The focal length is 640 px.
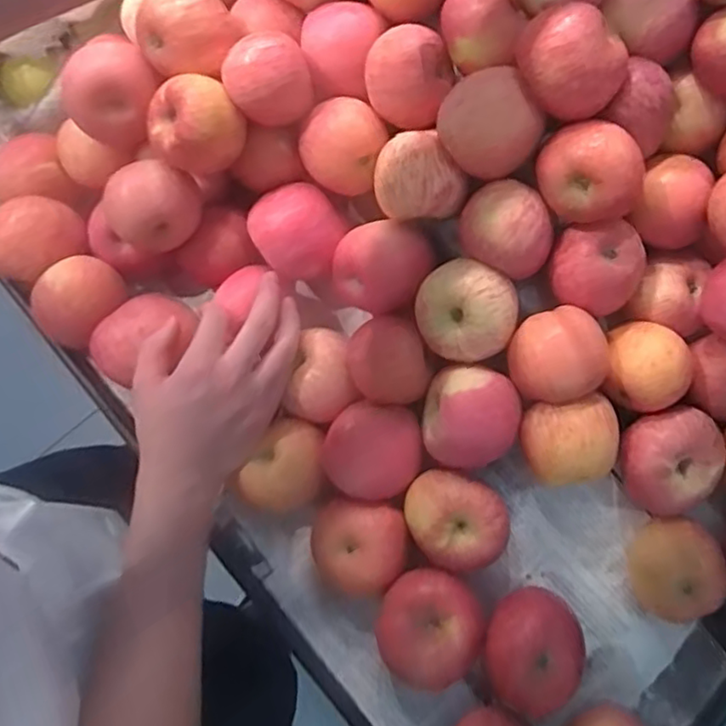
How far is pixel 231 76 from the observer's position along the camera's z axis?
0.482 m

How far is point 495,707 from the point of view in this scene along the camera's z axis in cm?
48.6

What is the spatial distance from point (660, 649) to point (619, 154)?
375mm

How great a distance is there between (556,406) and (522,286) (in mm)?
110

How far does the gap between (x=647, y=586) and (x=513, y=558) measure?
104 millimetres

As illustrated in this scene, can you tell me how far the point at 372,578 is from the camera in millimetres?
505

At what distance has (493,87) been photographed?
43.1cm

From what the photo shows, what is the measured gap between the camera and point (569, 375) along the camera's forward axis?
0.447m

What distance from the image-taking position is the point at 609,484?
51.6 centimetres

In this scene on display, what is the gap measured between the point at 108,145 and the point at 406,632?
44.8cm

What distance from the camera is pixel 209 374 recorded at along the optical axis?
49.3 cm

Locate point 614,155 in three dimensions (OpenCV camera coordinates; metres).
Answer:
(0.175, -0.145, 0.413)

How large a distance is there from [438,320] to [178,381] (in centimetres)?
19.5

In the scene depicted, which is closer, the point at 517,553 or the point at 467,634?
the point at 467,634

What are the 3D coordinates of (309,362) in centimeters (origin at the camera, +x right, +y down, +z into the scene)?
(-4.1, -0.3, 53.0)

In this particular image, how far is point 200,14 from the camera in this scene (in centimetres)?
48.6

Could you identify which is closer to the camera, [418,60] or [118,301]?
[418,60]

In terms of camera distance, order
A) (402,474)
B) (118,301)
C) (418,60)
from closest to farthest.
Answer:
1. (418,60)
2. (402,474)
3. (118,301)

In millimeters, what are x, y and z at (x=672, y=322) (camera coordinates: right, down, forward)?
(248, -32, 481)

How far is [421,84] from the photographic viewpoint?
0.462m

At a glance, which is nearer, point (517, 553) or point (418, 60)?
point (418, 60)

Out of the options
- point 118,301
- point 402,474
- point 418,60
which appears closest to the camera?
point 418,60

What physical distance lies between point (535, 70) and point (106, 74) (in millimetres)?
331
